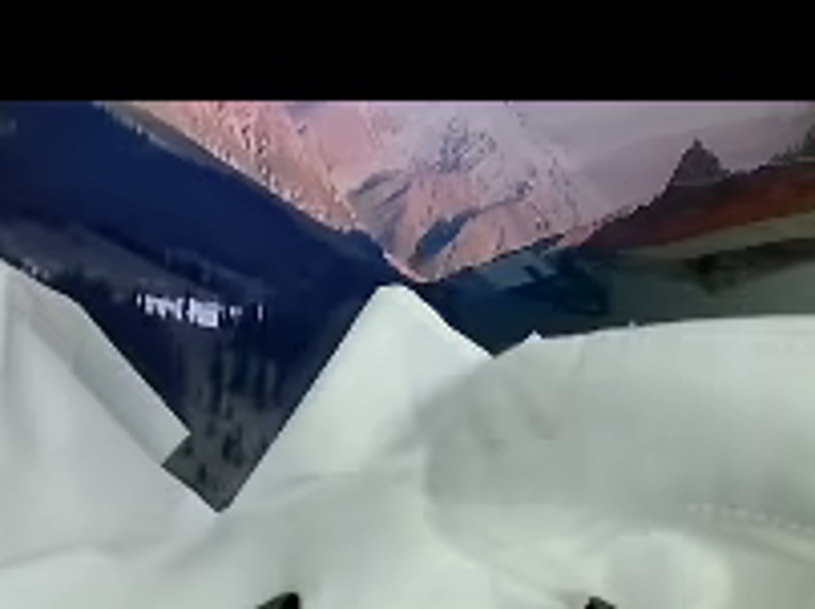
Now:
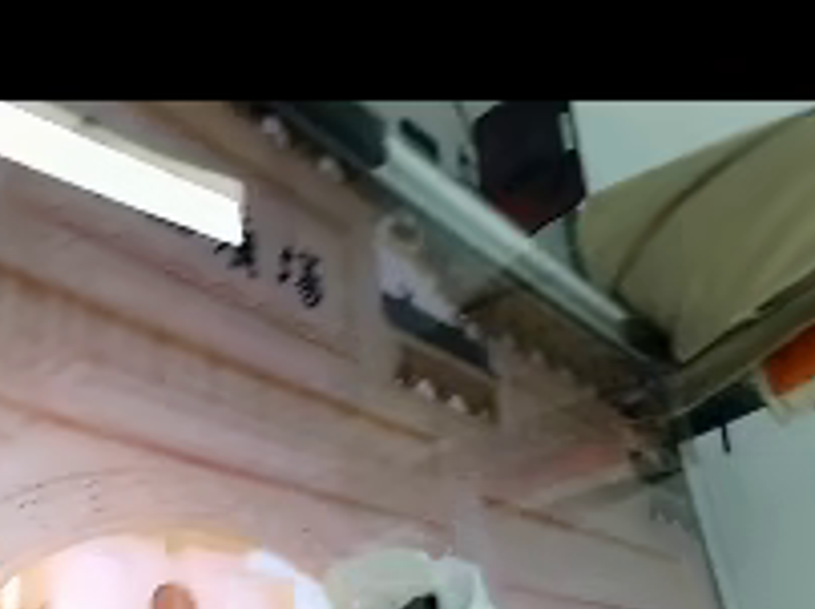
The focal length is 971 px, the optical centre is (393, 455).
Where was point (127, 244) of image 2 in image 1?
out of view
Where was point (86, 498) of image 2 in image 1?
out of view
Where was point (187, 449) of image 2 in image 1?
out of view
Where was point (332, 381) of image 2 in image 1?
out of view
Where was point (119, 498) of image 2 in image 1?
out of view
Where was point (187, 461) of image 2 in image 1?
out of view
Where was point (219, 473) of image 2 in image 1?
out of view
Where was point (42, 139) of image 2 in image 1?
out of view
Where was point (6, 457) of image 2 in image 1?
out of view
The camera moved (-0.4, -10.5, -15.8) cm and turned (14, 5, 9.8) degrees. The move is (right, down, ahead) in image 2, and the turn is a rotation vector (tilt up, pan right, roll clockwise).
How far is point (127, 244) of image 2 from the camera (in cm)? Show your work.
Same point in image 1: out of view, so can't triangulate
Depth by eye ≈ 62.3 cm
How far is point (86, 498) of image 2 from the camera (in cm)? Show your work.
Same point in image 1: out of view, so can't triangulate
Depth by eye ≈ 52.0 cm
